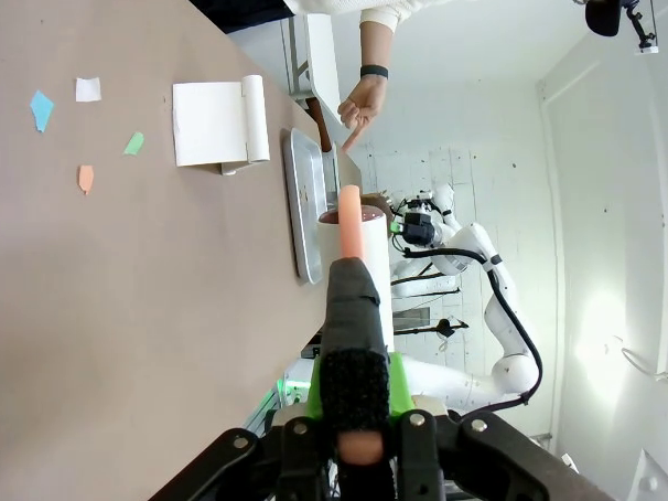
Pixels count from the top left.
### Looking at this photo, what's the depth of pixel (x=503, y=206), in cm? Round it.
Approximately 381 centimetres

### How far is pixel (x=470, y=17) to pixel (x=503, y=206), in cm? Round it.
Approximately 196 centimetres

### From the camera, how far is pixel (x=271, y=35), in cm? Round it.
Approximately 201 centimetres

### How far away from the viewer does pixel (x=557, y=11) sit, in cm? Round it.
Approximately 220 centimetres

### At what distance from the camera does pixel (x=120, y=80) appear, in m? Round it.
Approximately 0.33 metres

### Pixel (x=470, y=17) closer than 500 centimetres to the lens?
Yes

